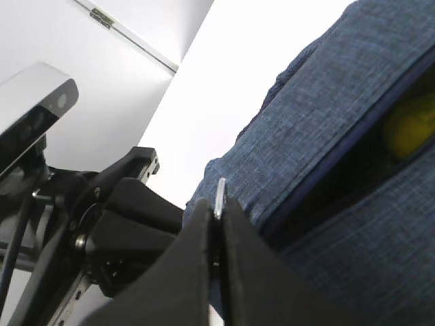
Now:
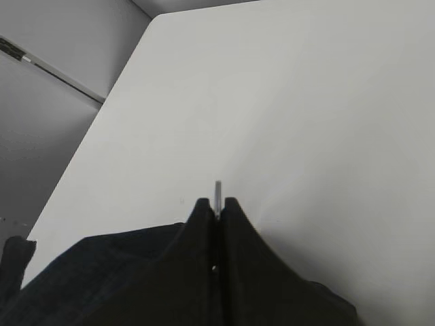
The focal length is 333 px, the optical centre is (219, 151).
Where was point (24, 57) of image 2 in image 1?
[112, 26]
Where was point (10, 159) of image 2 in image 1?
[96, 122]
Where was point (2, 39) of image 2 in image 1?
[95, 9]
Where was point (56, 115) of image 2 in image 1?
[136, 82]
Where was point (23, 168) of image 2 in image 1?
[106, 131]
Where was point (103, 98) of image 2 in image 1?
[177, 66]
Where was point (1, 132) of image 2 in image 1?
[91, 97]
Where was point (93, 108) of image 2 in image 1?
[168, 75]
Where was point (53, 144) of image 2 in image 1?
[132, 109]
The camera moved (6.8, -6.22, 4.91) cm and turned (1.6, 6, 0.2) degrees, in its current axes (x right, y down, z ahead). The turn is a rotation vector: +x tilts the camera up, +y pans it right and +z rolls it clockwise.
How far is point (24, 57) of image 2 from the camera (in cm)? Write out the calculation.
Same point in image 1: (112, 26)
Lens distortion: small
Corrected for the turn = (112, 26) rotated by (-1.6, -6, -0.2) degrees = (73, 32)
Parallax in x = 73 − 24 = 49 px
Pixels from centre = 73 − 219 = -146 px
Depth = (focal length × move right − pixels from centre × move ahead) ÷ parallax = (333 × 6.8 − (-146) × 4.91) ÷ 49 = (2264.4 − (-716.86)) ÷ 49 = 2981.26 ÷ 49 = 60.8 cm
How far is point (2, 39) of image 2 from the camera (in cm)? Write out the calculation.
Same point in image 1: (95, 9)
Lens distortion: small
Corrected for the turn = (95, 9) rotated by (-1.6, -6, -0.2) degrees = (55, 14)
Parallax in x = 55 − 2 = 53 px
Pixels from centre = 55 − 219 = -164 px
Depth = (focal length × move right − pixels from centre × move ahead) ÷ parallax = (333 × 6.8 − (-164) × 4.91) ÷ 53 = (2264.4 − (-805.24)) ÷ 53 = 3069.64 ÷ 53 = 57.9 cm
